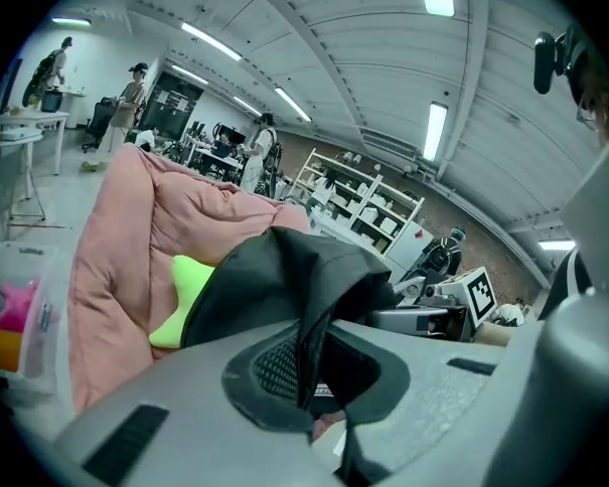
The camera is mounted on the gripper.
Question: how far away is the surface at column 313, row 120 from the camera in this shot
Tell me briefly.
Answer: Somewhere near 3.70 m.

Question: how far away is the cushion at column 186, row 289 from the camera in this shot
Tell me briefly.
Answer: Somewhere near 0.30 m.

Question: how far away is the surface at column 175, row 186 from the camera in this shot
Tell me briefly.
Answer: Somewhere near 0.31 m.

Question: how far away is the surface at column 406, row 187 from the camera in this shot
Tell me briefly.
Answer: Somewhere near 3.01 m.

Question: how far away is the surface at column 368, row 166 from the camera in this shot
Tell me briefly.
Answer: Somewhere near 3.30 m.

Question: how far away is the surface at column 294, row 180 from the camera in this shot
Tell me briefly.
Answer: Somewhere near 4.36 m.

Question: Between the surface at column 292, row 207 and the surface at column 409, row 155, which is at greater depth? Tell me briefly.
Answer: the surface at column 409, row 155

